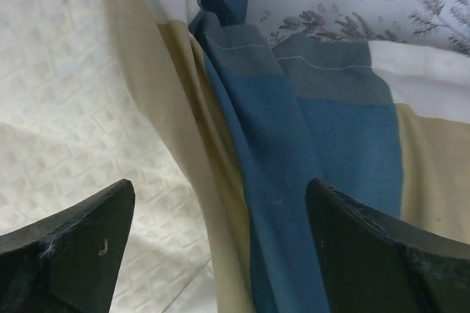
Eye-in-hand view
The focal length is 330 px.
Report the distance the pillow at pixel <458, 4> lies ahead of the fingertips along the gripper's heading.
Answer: 14.9cm.
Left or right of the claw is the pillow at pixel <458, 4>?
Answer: Right.
